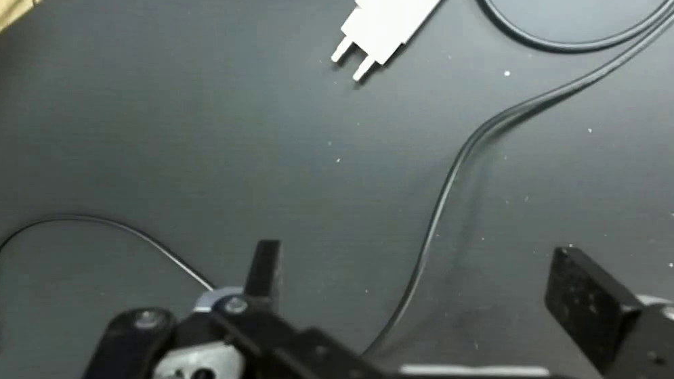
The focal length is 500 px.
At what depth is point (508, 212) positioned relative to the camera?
32.5 cm

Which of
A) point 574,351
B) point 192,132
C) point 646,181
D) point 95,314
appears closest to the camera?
point 646,181

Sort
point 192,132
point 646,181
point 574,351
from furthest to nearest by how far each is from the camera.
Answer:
point 192,132 > point 574,351 > point 646,181

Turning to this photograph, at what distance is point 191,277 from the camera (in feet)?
1.28

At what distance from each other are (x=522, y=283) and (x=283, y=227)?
169mm

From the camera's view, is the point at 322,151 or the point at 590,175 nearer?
the point at 590,175

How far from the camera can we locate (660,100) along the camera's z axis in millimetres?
297

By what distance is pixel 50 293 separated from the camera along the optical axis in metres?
0.43

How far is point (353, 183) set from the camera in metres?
0.35

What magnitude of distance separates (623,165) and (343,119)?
0.578 feet

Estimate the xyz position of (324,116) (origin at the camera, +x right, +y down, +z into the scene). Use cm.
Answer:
(-0.9, -5.1, 34.6)

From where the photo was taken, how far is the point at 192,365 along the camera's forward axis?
10.9cm

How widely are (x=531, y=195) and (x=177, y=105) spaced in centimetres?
25.9

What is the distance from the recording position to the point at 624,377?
0.09 m

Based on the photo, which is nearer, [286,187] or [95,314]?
[286,187]

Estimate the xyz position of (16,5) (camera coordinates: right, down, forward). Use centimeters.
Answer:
(-80.8, -46.6, 125.0)

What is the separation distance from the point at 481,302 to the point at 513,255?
39mm

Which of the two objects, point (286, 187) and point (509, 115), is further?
point (286, 187)

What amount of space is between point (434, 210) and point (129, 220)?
24.2cm

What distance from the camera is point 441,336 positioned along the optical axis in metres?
0.35

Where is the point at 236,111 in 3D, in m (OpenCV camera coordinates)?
(-0.074, -0.057, 0.362)

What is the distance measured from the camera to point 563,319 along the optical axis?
0.496 ft

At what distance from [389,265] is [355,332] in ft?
0.19
